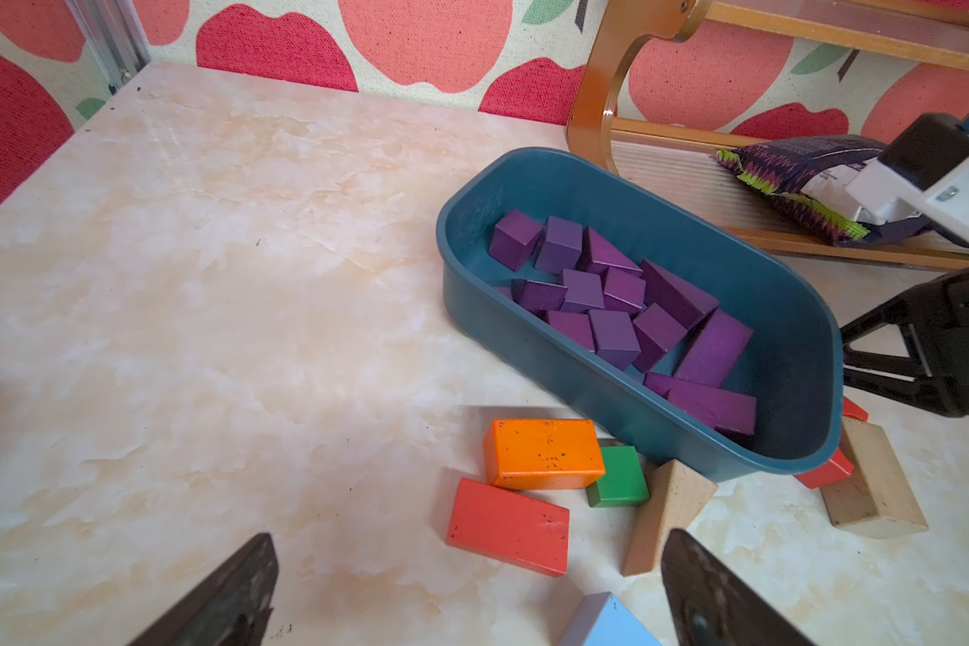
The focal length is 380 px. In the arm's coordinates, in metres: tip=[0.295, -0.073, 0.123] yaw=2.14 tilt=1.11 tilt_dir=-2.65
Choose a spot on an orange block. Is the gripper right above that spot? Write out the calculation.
Orange block: pixel (541, 454)
Spot straight below the gripper: (429, 589)
Offset right in the picture ~ 0.054 m
Offset up in the picture ~ 0.055 m
Picture right, in the arm's axes = (cos(yaw), sin(yaw)) = (cos(2.14), sin(2.14)) = (-0.539, 0.842)
Picture up, in the arm's axes = (-sin(yaw), cos(yaw)) = (-0.842, -0.539)
Move = offset right * picture right + offset up * picture up = 0.054 * (-0.539, 0.842) + 0.055 * (-0.842, -0.539) = (-0.075, 0.016) m
Target = tip + move = (0.295, -0.073) + (-0.075, 0.016) = (0.220, -0.057) m
Distance to move = sqrt((-0.075)**2 + 0.016**2) = 0.077 m
Lined up (within 0.02 m)? 0.077 >= 0.02, so no
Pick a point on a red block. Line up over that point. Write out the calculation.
Red block: pixel (503, 525)
Spot straight below the gripper: (429, 589)
Offset right in the picture ~ 0.034 m
Offset up in the picture ~ 0.024 m
Picture right, in the arm's axes = (cos(yaw), sin(yaw)) = (cos(2.14), sin(2.14)) = (-0.539, 0.842)
Picture up, in the arm's axes = (-sin(yaw), cos(yaw)) = (-0.842, -0.539)
Move = offset right * picture right + offset up * picture up = 0.034 * (-0.539, 0.842) + 0.024 * (-0.842, -0.539) = (-0.039, 0.016) m
Target = tip + move = (0.295, -0.073) + (-0.039, 0.016) = (0.256, -0.057) m
Distance to move = sqrt((-0.039)**2 + 0.016**2) = 0.042 m
Lined up before the move (within 0.02 m)? 0.042 >= 0.02, so no
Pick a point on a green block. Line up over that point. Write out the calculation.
Green block: pixel (620, 487)
Spot straight below the gripper: (429, 589)
Offset right in the picture ~ 0.103 m
Offset up in the picture ~ 0.044 m
Picture right, in the arm's axes = (cos(yaw), sin(yaw)) = (cos(2.14), sin(2.14)) = (-0.539, 0.842)
Picture up, in the arm's axes = (-sin(yaw), cos(yaw)) = (-0.842, -0.539)
Move = offset right * picture right + offset up * picture up = 0.103 * (-0.539, 0.842) + 0.044 * (-0.842, -0.539) = (-0.093, 0.063) m
Target = tip + move = (0.295, -0.073) + (-0.093, 0.063) = (0.202, -0.010) m
Distance to move = sqrt((-0.093)**2 + 0.063**2) = 0.112 m
Lined up before the move (within 0.02 m)? 0.112 >= 0.02, so no
